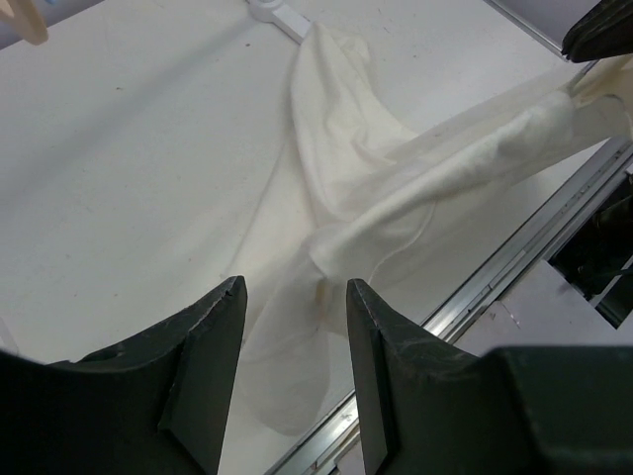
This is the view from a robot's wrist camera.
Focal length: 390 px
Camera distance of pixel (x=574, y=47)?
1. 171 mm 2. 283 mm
1. 171 mm
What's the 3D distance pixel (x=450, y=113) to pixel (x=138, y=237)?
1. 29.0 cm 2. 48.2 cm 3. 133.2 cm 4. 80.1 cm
2. 48.2 cm
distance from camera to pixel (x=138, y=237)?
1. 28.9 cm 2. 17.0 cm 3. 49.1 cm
3. 49.1 cm
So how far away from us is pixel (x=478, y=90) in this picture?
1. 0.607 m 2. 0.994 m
1. 0.607 m
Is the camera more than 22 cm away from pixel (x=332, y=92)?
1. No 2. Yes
2. Yes
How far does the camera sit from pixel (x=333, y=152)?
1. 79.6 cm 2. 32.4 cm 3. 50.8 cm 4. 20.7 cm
3. 50.8 cm
